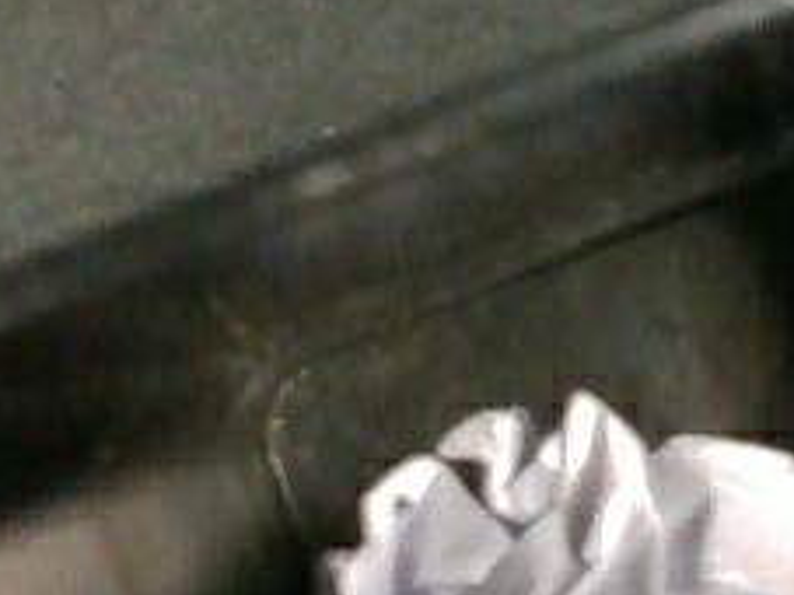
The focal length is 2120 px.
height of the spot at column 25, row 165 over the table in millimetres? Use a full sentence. Relative to the table, the height of the spot at column 25, row 165 is 0 mm.
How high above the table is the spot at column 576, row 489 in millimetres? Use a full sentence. Measured up from the table, the spot at column 576, row 489 is at 61 mm.
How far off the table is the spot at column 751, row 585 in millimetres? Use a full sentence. Measured up from the table, the spot at column 751, row 585 is at 64 mm.
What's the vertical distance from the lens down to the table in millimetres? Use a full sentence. The lens's height over the table is 203 mm.
